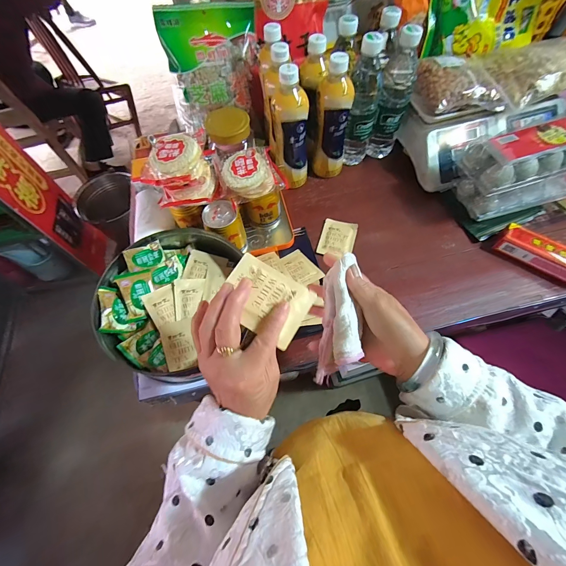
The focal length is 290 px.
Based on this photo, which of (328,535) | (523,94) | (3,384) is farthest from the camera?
(3,384)

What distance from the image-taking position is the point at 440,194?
0.541 meters

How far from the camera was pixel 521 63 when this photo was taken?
0.482 metres

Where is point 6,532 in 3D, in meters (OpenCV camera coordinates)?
(-0.946, 0.852, 0.980)

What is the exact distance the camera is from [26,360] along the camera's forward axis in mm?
1216

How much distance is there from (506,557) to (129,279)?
0.450 m

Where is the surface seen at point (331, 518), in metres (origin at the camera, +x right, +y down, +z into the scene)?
(0.030, 0.147, 0.179)

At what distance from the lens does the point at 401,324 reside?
0.911 feet

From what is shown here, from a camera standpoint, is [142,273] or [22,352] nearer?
[142,273]

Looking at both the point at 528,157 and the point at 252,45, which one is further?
the point at 252,45

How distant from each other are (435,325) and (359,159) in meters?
0.370

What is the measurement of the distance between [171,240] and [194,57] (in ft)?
1.097

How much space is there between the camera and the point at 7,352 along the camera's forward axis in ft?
3.822

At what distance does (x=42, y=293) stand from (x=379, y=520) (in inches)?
65.22

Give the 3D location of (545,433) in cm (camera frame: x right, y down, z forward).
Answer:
(22.0, 12.6, 24.0)

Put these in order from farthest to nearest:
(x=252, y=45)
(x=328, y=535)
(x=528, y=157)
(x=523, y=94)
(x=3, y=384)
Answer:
(x=3, y=384) > (x=252, y=45) > (x=523, y=94) > (x=528, y=157) > (x=328, y=535)

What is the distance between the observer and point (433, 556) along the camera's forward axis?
150 millimetres

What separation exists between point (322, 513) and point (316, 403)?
0.922 m

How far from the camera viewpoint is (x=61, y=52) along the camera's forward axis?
1.286 m

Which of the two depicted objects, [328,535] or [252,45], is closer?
[328,535]

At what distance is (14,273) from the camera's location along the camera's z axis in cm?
123.8

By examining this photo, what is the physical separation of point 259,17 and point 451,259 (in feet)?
1.805

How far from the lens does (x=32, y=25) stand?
1176mm
